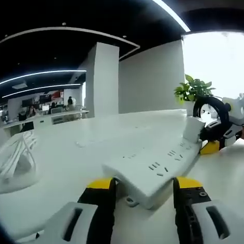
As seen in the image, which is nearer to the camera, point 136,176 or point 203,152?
point 136,176

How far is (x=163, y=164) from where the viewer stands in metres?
0.123

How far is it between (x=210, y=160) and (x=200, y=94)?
2.507ft

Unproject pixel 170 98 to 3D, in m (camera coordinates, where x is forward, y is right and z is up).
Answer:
(2.307, 1.102, 0.566)

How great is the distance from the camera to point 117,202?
9.9 centimetres

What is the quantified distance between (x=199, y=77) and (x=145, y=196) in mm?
2467

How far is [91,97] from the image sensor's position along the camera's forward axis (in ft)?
8.458

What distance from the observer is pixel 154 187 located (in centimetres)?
8.9

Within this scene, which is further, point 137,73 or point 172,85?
point 137,73

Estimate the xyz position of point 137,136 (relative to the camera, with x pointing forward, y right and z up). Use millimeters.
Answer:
(333, 48, -45)

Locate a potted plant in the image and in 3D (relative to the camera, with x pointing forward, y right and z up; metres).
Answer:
[191, 90], at (0.727, 0.549, 0.263)

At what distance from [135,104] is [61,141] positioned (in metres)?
3.012

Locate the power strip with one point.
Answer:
[153,171]

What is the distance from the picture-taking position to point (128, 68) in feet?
10.748

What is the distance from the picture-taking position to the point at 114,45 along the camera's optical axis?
2.611 meters

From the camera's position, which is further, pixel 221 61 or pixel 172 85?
pixel 172 85

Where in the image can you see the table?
(75, 153)

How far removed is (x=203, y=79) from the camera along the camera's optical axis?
165.9 cm

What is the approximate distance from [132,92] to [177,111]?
7.465 feet

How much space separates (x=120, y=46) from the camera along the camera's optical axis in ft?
8.780
